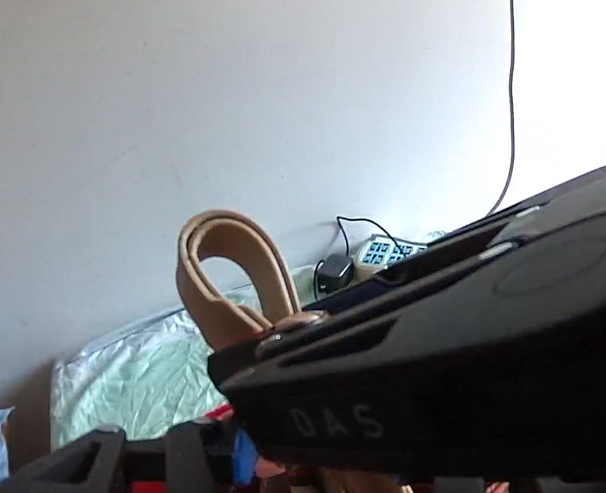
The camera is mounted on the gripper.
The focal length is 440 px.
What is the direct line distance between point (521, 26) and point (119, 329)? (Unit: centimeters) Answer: 96.6 cm
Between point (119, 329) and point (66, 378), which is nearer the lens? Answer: Point (66, 378)
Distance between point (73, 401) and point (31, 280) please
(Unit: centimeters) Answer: 18.4 cm
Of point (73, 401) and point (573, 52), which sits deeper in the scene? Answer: Point (573, 52)
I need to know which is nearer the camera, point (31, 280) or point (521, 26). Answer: Point (31, 280)
